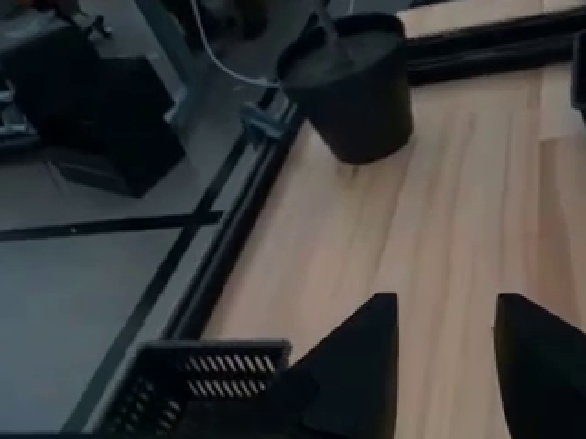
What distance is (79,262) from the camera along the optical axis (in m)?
2.287

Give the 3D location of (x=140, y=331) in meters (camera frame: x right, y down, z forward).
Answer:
(-0.441, 0.335, 1.865)

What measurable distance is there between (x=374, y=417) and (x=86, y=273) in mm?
2269

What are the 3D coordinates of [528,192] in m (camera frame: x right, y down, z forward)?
(0.180, -0.020, 0.431)

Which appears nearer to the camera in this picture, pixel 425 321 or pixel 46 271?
pixel 425 321

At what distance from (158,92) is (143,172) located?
319 millimetres

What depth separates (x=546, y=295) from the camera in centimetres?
35.9

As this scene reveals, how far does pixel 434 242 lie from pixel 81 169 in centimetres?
237.7

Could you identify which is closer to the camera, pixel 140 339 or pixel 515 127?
pixel 515 127

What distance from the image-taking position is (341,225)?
0.494m

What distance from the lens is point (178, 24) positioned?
10.095 feet

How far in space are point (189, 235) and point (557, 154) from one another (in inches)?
70.52

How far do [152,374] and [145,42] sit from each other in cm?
332.3

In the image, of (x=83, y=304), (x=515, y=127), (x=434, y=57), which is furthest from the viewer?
(x=83, y=304)

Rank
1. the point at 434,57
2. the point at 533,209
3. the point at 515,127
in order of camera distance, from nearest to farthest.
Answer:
the point at 533,209 < the point at 515,127 < the point at 434,57

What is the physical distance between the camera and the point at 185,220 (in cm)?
222.8

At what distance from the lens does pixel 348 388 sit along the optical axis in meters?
0.069

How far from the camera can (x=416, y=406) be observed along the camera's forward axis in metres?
0.343

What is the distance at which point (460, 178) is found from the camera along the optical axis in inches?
18.75

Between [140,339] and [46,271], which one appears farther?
[46,271]

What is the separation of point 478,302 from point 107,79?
212.2 cm

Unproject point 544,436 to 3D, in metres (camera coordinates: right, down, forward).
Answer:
(0.034, 0.030, 0.075)

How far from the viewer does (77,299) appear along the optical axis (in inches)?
83.56
